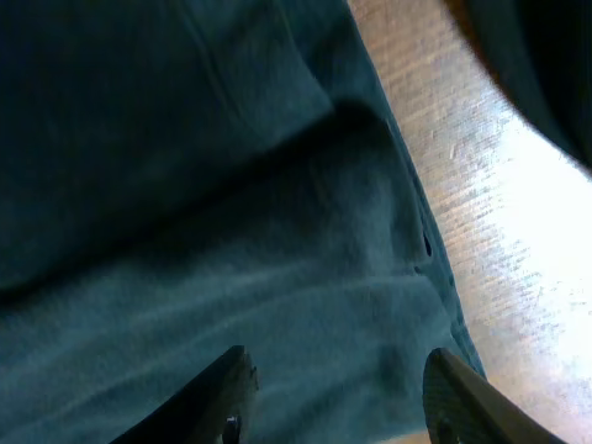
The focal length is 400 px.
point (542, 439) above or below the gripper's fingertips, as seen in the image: below
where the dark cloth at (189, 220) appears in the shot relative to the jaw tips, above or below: above
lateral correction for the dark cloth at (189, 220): 4 centimetres to the left
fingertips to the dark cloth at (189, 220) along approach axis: 4 centimetres
